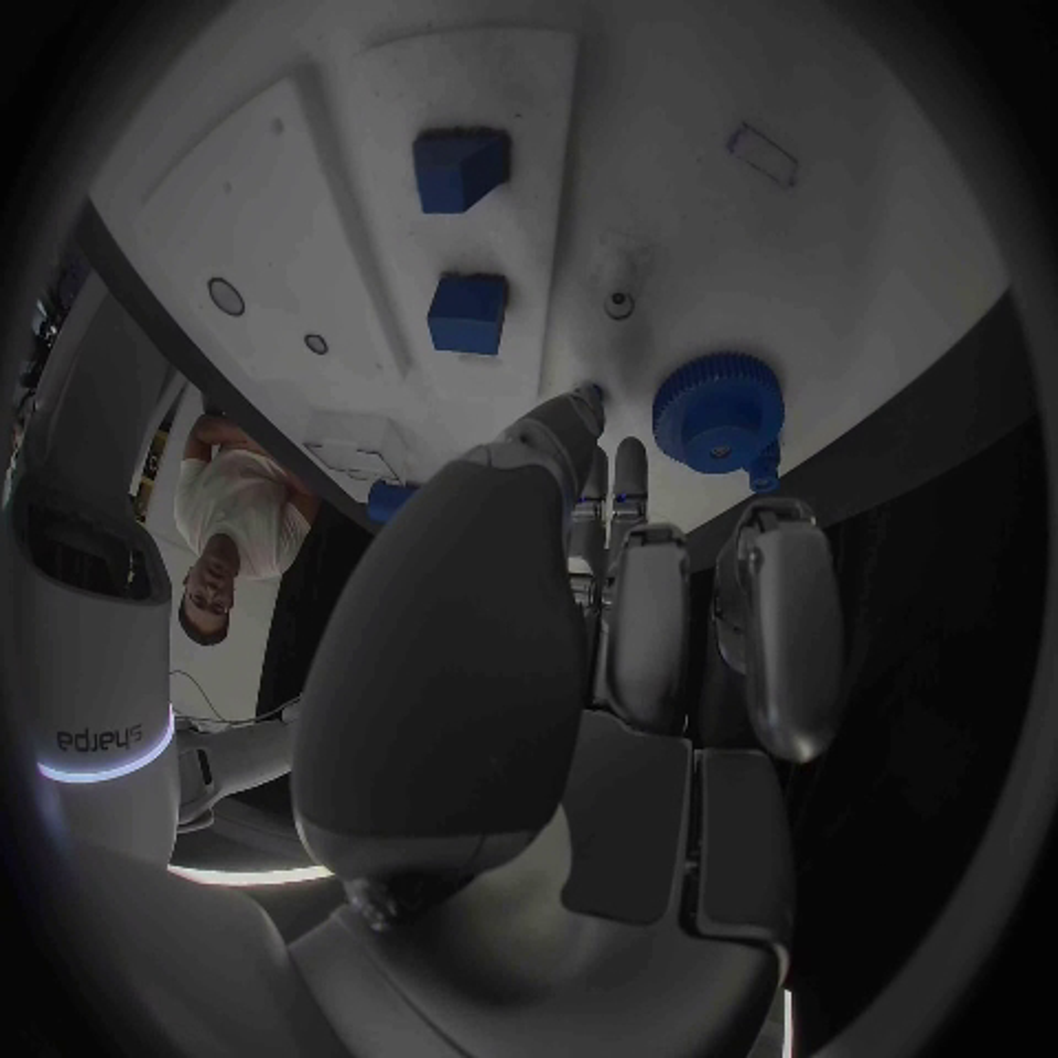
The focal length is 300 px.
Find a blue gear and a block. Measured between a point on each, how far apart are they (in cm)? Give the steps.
Blue gear: pixel (717, 413), depth: about 10.3 cm
Block: pixel (468, 309), depth: about 7.9 cm
Difference in the image plane: about 9.5 cm
Depth difference = 10.3 - 7.9 = 2.4 cm
Straight-line distance = sqrt(difference in the image plane^2 + depth difference^2) = sqrt(9.5^2 + 2.4^2) = 9.8 cm
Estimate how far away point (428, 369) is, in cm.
13.4
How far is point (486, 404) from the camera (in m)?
0.143
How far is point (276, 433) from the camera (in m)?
0.217
